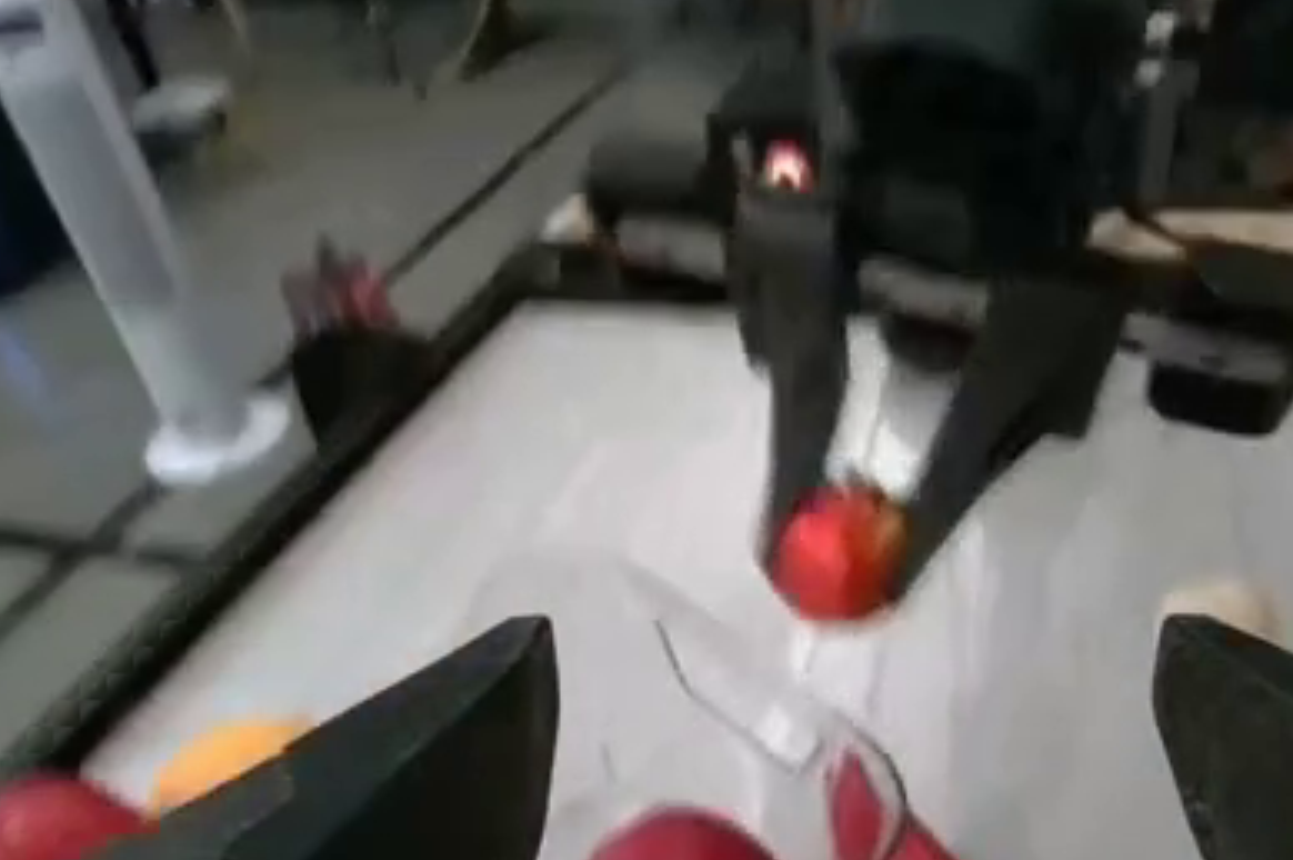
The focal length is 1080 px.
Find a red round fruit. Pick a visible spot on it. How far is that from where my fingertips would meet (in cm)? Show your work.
Where the fingertips would meet: at (857, 672), depth ~ 11.0 cm
Red round fruit: at (838, 545), depth ~ 22.5 cm
Ahead = object depth - fingertip depth = 22.5 - 11.0 = 11.5 cm
Right of the fingertips ~ 0.7 cm
Down from the fingertips ~ -0.6 cm
Total distance = sqrt(ahead**2 + right**2 + down**2) = sqrt(11.5**2 + 0.7**2 + (-0.6)**2) = 11.5 cm
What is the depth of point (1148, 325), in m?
0.25
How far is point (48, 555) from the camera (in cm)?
204.1
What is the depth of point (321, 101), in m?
4.34
